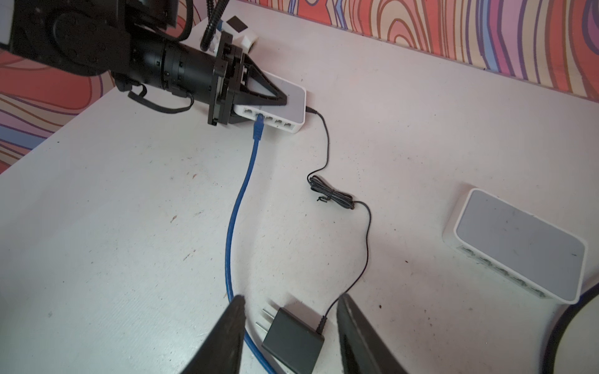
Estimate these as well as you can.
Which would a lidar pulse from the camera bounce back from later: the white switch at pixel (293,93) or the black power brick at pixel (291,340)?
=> the white switch
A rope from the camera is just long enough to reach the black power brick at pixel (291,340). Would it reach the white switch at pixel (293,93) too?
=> no
